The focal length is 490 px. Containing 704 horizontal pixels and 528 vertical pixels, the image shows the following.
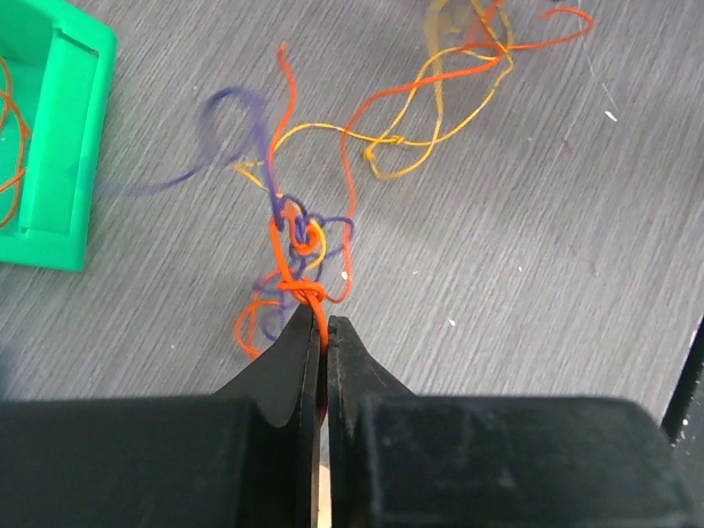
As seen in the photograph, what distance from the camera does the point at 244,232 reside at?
261 mm

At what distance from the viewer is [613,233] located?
28.7 centimetres

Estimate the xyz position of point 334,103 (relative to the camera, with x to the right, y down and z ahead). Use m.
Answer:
(-0.010, -0.090, 0.277)

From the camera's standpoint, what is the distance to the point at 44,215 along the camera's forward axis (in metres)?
0.210

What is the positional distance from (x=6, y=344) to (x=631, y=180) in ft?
1.155

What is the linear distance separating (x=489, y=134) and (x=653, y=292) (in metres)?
0.129

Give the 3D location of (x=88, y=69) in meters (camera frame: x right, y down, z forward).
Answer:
(-0.124, -0.092, 0.227)

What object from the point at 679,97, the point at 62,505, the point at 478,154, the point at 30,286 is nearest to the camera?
the point at 62,505

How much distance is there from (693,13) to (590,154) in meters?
0.123

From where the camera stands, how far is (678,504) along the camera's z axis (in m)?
0.031

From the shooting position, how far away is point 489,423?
1.33 inches

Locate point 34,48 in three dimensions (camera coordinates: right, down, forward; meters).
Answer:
(-0.158, -0.107, 0.237)

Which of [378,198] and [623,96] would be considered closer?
[378,198]

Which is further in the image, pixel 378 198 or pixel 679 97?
pixel 679 97

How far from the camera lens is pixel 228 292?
10.06 inches

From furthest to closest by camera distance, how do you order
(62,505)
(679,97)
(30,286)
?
(679,97), (30,286), (62,505)

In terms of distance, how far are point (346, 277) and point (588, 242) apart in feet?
0.458

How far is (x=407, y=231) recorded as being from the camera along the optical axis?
10.71 inches

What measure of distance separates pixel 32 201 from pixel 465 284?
0.700 ft

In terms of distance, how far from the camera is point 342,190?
0.271m

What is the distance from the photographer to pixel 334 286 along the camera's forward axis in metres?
0.263

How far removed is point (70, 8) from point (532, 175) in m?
0.249
